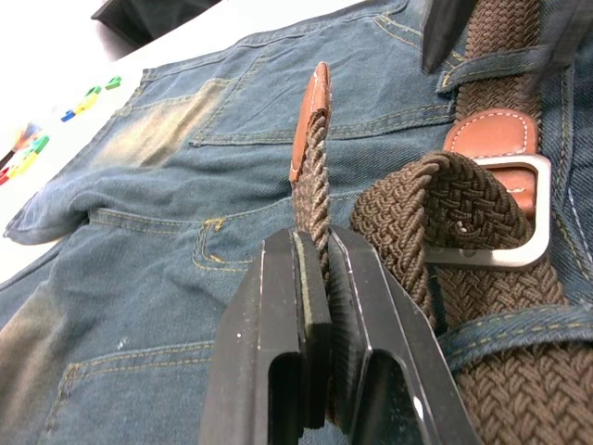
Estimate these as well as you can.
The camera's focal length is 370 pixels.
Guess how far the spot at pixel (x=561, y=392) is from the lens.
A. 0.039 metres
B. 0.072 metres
B

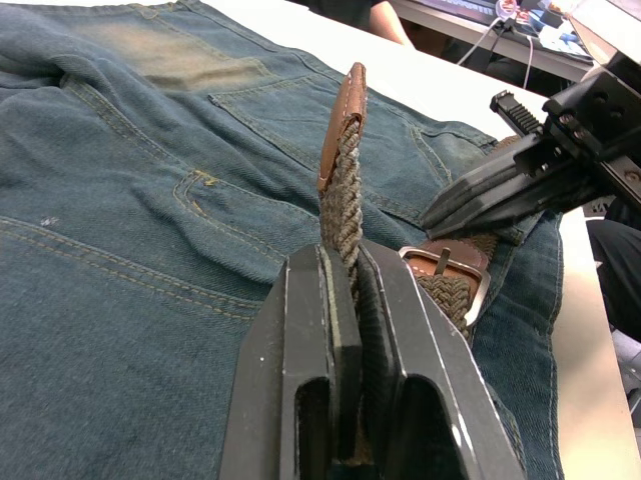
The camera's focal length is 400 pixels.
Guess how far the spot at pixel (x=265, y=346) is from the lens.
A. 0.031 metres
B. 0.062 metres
B

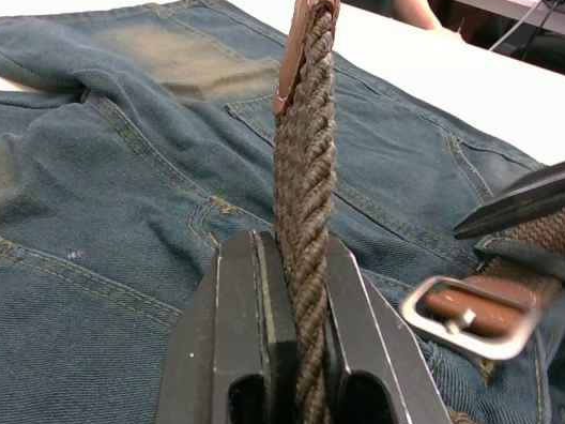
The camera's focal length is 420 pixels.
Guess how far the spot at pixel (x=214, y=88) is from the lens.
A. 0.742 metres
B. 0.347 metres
B

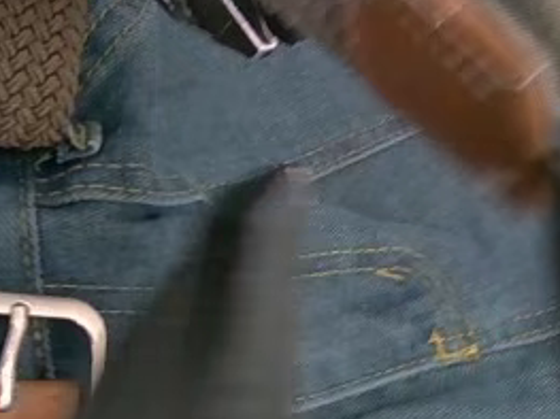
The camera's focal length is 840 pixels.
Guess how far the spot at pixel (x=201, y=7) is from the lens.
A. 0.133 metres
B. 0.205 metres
A

